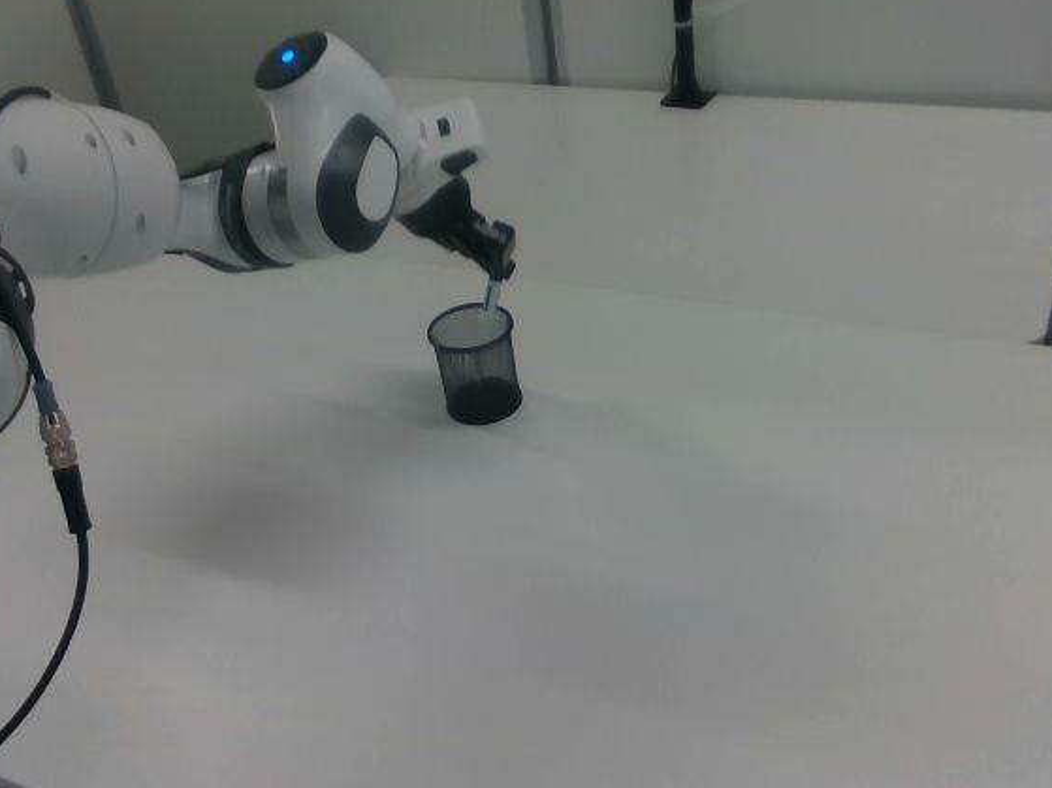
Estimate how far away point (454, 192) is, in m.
1.056
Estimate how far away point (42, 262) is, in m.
0.667
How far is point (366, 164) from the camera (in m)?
0.907
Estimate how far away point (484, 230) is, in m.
1.089
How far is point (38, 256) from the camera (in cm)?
66.0
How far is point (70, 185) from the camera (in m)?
0.659
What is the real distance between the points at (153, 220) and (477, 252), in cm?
45.1
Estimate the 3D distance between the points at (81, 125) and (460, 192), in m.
0.432
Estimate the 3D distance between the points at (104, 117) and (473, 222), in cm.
44.0
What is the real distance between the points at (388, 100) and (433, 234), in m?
0.153
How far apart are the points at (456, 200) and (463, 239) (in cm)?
5.9
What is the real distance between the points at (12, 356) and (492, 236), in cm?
56.4
